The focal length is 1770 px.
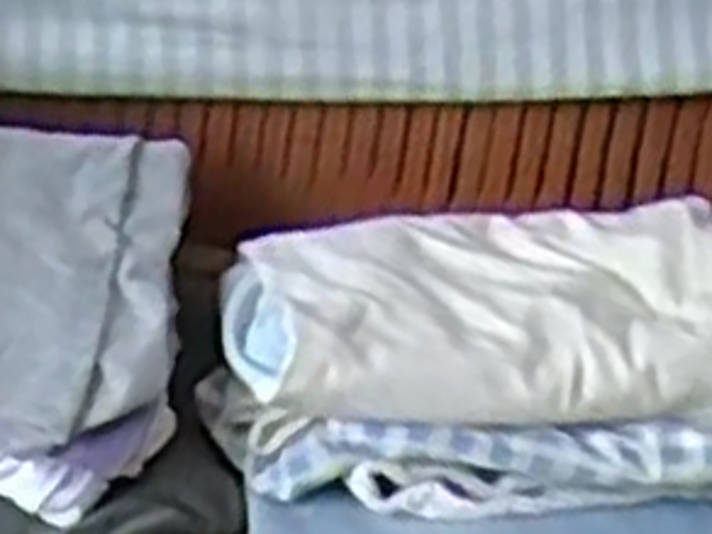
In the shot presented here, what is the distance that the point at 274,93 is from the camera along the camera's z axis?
844 millimetres

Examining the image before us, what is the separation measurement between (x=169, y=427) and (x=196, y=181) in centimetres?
16.1

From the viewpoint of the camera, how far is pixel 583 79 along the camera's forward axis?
84.4cm

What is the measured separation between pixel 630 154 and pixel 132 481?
0.995 feet

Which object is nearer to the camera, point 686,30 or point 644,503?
point 644,503

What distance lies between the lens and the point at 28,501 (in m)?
0.709

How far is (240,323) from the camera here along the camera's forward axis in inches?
29.31

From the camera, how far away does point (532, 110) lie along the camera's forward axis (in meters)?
0.853

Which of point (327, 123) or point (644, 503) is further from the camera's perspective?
point (327, 123)

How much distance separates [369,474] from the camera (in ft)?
2.366

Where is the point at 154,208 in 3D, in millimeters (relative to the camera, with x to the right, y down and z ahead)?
(-90, -26, 788)

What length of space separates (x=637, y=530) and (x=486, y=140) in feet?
0.732

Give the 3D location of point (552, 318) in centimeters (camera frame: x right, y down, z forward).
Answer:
(8.2, 2.1, 74.8)

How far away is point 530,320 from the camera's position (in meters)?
0.747

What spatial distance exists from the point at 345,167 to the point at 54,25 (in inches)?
6.15

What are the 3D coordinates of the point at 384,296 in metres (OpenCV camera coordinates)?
(0.012, 0.012, 0.749)

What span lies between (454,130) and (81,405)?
0.257 m

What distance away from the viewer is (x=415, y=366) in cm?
71.0

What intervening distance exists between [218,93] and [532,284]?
0.186 meters

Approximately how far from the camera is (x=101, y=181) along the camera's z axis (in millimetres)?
787
